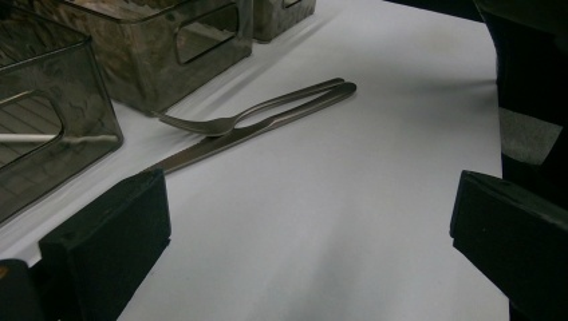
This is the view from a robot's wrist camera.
* **more distant of the spot at (478, 242) / the spot at (209, 197):** The spot at (209, 197).
* **more distant of the spot at (386, 52) / the spot at (482, 257):** The spot at (386, 52).
* **more distant of the spot at (236, 40) / the spot at (70, 113):** The spot at (236, 40).
* **true distance the spot at (209, 197) to the spot at (236, 40):** 17.4 cm.
* **the spot at (280, 151) z distance from camera:** 22.5 cm.
